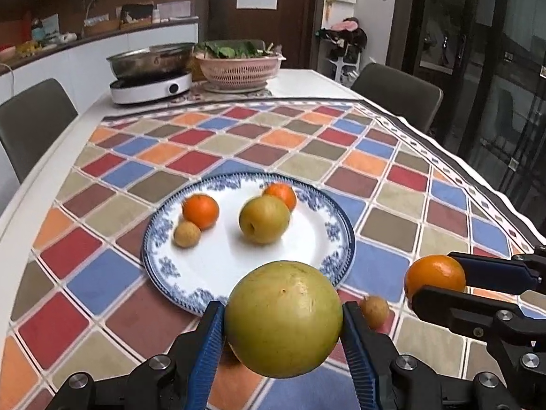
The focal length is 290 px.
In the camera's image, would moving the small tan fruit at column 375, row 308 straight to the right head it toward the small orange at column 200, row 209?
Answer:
no
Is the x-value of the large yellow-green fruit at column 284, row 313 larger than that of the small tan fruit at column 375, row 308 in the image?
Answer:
no
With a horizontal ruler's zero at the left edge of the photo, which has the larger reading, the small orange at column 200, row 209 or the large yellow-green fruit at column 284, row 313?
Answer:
the large yellow-green fruit
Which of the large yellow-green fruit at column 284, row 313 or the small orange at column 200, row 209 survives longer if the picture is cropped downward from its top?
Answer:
the large yellow-green fruit
